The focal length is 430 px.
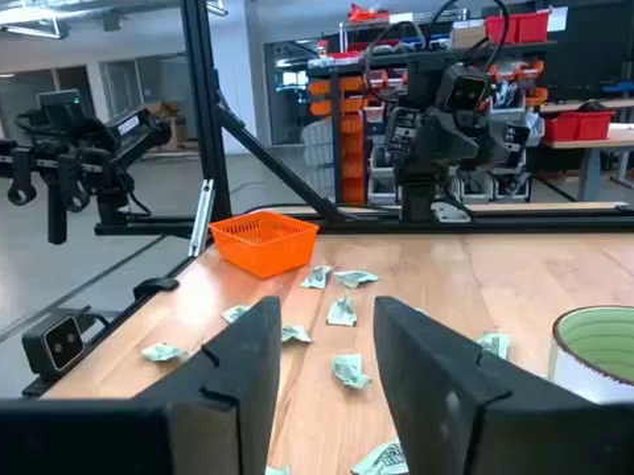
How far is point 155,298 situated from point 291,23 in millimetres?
4841

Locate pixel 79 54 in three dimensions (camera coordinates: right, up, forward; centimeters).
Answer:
(-268.9, 207.7, 462.8)

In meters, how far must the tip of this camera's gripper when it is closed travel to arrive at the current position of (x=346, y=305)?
0.40

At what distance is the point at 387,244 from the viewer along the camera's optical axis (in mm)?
701

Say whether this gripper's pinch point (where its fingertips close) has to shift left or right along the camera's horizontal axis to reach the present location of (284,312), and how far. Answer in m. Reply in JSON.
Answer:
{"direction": "left", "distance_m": 0.042}

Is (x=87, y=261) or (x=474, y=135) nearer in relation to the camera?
(x=474, y=135)

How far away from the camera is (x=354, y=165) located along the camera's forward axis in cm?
258.6

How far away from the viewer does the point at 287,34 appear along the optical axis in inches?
187.06

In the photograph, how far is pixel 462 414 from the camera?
2.55 inches

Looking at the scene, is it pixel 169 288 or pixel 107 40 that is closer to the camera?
pixel 169 288

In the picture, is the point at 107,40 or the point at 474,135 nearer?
the point at 474,135

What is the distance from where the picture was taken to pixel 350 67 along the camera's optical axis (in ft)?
8.05

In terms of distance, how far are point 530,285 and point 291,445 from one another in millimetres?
372

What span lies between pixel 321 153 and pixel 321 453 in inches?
97.24

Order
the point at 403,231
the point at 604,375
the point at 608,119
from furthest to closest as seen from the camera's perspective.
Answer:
the point at 608,119
the point at 403,231
the point at 604,375

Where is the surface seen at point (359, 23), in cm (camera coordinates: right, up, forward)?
(31.9, 162.7, 326.2)

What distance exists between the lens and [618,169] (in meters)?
3.87

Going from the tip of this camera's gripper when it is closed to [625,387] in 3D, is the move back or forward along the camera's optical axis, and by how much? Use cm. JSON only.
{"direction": "forward", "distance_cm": 9.8}

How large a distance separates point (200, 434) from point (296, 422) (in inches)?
12.49

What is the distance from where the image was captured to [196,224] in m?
0.74

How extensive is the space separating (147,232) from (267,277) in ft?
1.22

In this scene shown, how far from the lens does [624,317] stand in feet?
0.89

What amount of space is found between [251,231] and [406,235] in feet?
0.86

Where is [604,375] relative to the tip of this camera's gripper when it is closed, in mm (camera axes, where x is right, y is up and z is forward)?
(136, -47, 105)

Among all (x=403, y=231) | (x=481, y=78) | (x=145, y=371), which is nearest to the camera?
(x=145, y=371)

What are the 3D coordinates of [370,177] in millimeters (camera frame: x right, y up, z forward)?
(311, 356, 2563)

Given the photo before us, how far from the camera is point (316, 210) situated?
0.76 meters
